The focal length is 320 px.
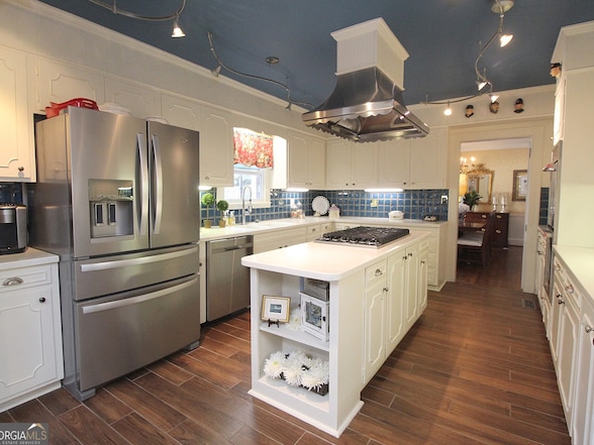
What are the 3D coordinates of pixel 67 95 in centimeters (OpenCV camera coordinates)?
(-167, -93, 239)

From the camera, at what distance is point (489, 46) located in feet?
8.92

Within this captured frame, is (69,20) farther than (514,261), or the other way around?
(514,261)

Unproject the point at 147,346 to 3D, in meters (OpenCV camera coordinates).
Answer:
(-1.07, 0.89, 2.35)

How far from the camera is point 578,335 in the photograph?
1560 mm

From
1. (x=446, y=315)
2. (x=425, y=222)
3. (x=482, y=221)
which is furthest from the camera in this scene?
(x=482, y=221)

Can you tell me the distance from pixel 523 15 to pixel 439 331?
266 cm

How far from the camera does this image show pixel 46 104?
2.29m

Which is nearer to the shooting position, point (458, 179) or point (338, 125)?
point (338, 125)

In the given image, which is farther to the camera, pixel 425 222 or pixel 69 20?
pixel 425 222

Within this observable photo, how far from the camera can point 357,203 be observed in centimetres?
551

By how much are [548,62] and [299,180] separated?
3.13 metres

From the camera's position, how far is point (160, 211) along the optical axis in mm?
2349

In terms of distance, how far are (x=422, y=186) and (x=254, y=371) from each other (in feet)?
11.8

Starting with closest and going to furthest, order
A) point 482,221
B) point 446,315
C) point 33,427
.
point 33,427, point 446,315, point 482,221

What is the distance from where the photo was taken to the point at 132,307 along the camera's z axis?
2.25 m

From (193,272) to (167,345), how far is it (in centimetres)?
58

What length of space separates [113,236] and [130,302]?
463 millimetres

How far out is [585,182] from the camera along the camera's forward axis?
97.9 inches

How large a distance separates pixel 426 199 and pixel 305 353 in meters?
3.52

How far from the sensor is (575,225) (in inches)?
99.7

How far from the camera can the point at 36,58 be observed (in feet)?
7.32

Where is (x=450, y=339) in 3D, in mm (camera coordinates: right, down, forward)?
(1394, 1065, 2886)
